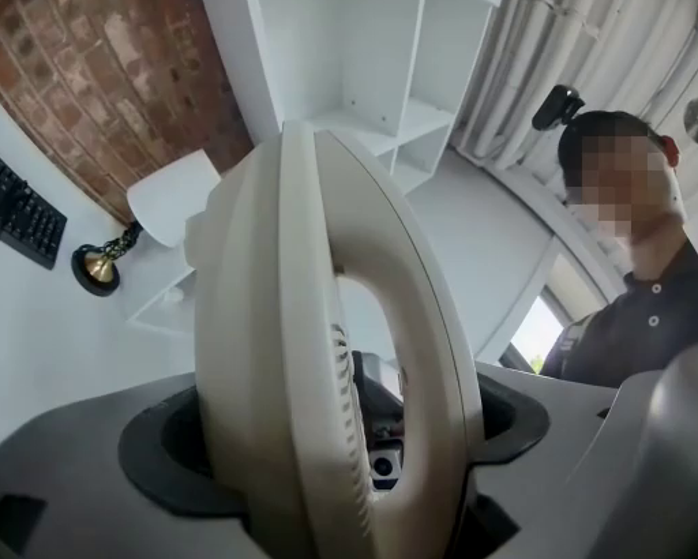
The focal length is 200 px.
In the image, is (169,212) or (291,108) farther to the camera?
(291,108)

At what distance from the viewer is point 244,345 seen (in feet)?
0.215

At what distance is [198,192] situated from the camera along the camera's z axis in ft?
1.044

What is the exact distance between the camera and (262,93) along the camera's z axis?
238 millimetres

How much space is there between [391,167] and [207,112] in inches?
21.80

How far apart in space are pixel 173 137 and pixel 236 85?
0.741 ft

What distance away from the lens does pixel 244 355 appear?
0.065 m

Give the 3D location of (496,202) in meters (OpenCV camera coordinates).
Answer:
(1.025, -0.514, 1.202)

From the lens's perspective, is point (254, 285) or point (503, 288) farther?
point (503, 288)

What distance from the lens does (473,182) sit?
1.261 metres

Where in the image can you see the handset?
(307, 366)

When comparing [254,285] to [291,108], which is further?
[291,108]

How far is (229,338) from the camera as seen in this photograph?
6.8cm

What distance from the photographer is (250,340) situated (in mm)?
65

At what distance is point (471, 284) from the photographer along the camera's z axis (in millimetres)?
1018

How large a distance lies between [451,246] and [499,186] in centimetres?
74.3

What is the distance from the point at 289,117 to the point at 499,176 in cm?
146.2

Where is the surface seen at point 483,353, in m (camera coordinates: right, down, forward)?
(0.655, 0.369, 0.896)
